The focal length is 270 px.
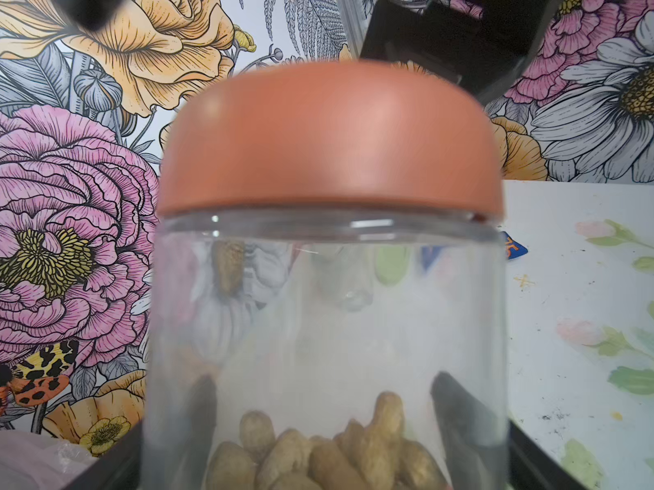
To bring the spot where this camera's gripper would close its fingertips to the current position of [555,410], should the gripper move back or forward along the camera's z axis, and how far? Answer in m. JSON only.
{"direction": "forward", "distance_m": 0.198}

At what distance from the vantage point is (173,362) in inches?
2.33

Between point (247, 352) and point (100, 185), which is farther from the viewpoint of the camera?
point (100, 185)

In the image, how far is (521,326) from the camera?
14.52 inches

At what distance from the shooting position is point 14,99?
12.79 inches

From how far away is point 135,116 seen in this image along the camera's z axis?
406mm

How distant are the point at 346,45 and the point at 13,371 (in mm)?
815

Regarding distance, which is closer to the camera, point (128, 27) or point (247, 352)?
point (247, 352)

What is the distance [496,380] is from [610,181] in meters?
0.69

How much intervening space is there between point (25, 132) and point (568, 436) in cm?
68.9

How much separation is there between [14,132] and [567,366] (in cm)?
70.5

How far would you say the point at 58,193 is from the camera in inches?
14.38

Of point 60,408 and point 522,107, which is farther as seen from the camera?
point 522,107

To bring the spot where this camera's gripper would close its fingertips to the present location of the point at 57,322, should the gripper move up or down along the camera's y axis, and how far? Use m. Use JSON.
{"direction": "down", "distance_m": 0.054}

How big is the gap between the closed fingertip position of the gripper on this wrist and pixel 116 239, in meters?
0.46

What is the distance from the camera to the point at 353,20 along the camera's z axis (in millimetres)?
625

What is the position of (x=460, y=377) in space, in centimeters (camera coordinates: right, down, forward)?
(2.9, 2.7, 6.1)

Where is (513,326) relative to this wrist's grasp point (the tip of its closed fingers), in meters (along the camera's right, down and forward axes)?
(0.250, 0.054, 0.276)

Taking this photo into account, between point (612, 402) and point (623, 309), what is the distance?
11.7 centimetres

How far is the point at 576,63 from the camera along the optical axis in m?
0.46

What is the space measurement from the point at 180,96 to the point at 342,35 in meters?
0.41

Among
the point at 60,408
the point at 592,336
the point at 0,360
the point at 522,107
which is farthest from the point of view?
the point at 522,107

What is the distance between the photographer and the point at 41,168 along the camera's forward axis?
35.1 cm

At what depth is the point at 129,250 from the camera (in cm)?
43.2

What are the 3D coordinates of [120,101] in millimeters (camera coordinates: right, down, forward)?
(-298, -195, 391)

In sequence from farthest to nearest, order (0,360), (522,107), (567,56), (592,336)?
1. (522,107)
2. (567,56)
3. (0,360)
4. (592,336)

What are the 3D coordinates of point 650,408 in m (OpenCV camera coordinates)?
(0.311, 0.147, 0.270)
